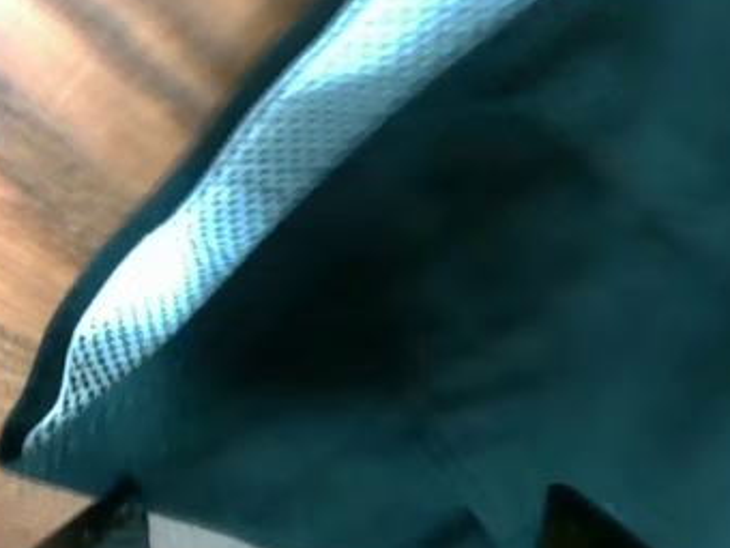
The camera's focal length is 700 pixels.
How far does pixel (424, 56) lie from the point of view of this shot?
0.084 metres
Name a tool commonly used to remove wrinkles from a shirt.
A clothes iron
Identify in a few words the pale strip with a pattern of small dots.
Light mesh-like fabric strip
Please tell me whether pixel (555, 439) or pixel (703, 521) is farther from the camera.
Pixel (703, 521)
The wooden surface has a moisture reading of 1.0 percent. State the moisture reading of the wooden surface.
1.0 percent
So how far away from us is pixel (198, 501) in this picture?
0.134 metres
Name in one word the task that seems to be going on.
Folding
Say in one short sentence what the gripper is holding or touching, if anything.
The gripper seems to be touching or right up against dark teal fabric.
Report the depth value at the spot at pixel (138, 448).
0.121 metres
